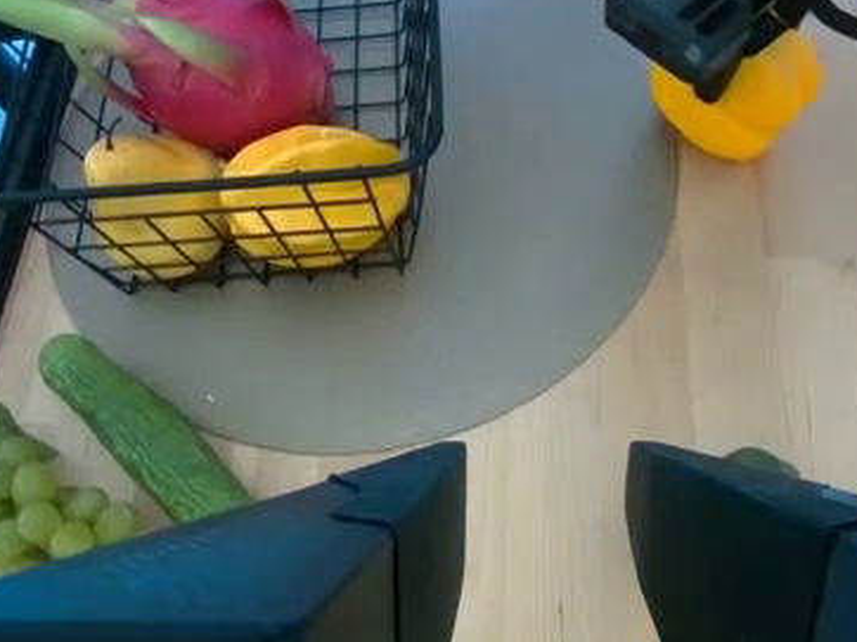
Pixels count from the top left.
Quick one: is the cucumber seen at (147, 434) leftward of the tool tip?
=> yes
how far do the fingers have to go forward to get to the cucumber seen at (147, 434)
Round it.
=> about 0.23 meters
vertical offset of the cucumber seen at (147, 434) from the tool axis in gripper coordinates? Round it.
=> down by 0.11 meters
